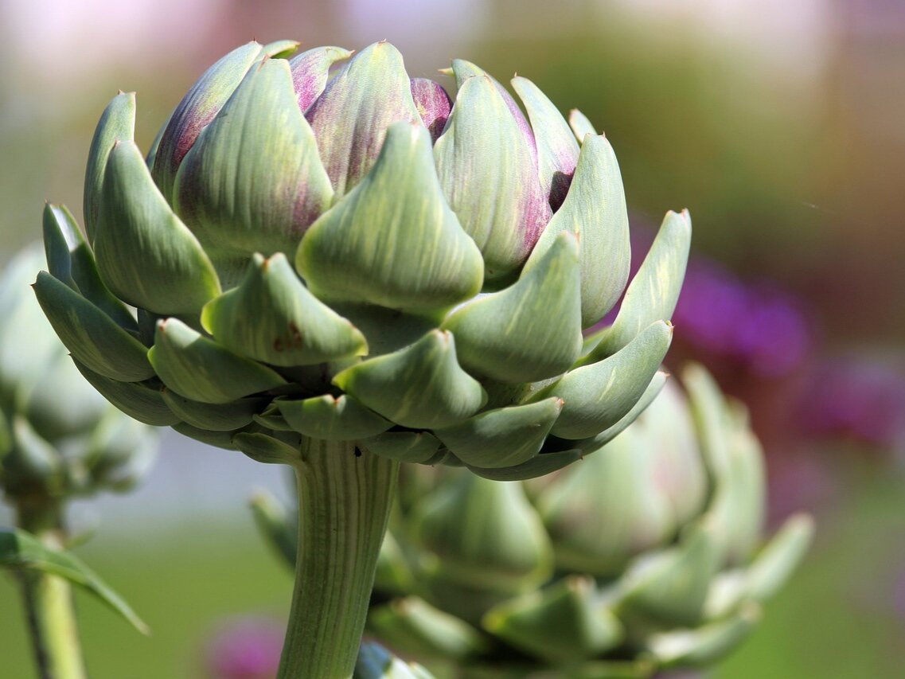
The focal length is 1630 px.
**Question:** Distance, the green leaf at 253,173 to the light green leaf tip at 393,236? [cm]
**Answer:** roughly 2.6cm

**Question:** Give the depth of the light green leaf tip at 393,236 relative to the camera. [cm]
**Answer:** Its depth is about 26.6cm.

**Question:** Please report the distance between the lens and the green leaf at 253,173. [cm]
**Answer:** I'd estimate 27.0cm.

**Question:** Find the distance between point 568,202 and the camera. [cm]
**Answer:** The camera is 28.4cm from point 568,202.

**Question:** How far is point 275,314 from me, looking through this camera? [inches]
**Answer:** I'd say 10.4in.

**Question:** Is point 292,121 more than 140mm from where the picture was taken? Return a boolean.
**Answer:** True

